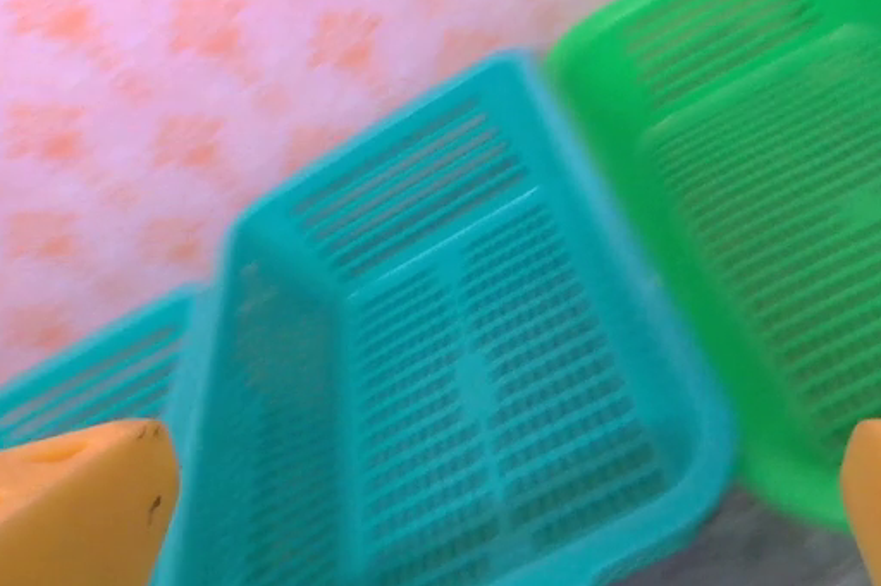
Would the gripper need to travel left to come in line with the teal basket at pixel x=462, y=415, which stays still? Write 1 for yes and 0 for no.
1
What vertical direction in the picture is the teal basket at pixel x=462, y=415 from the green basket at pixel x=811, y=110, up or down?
down
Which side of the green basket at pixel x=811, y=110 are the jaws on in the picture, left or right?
left
